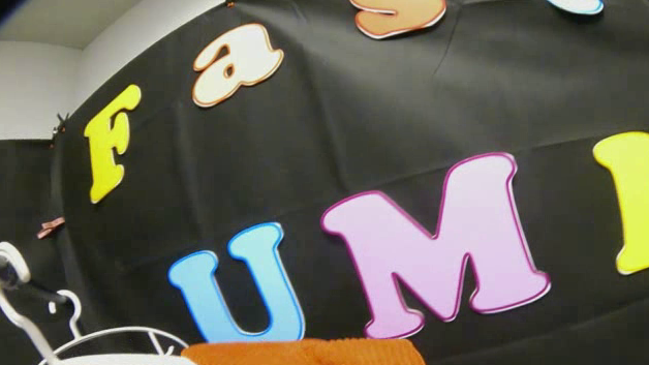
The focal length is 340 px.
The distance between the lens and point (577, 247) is 44 cm.
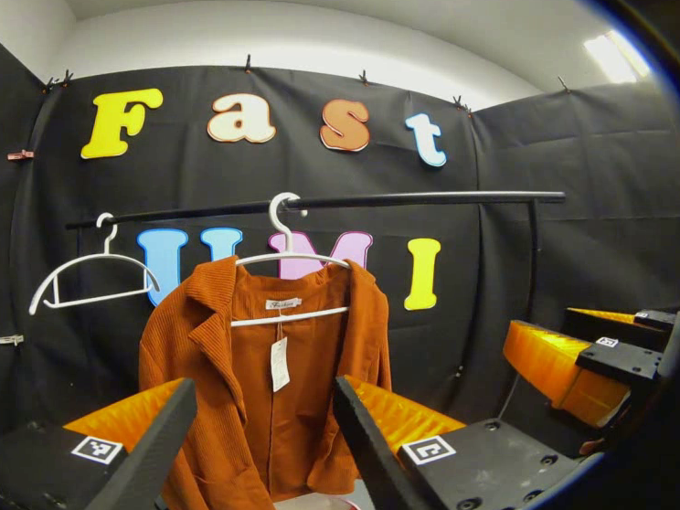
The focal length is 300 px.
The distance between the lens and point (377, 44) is 122 cm.
